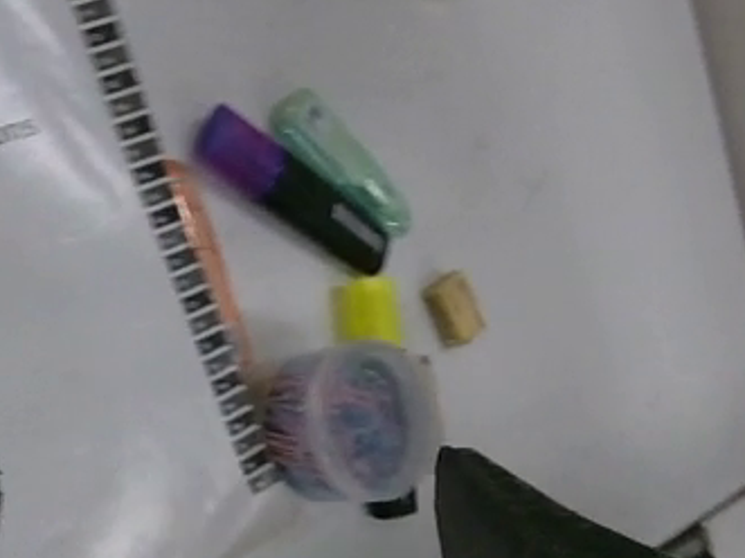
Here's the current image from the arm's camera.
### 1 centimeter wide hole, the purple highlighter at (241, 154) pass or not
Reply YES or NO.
NO.

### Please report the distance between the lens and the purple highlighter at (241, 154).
34.5 centimeters.

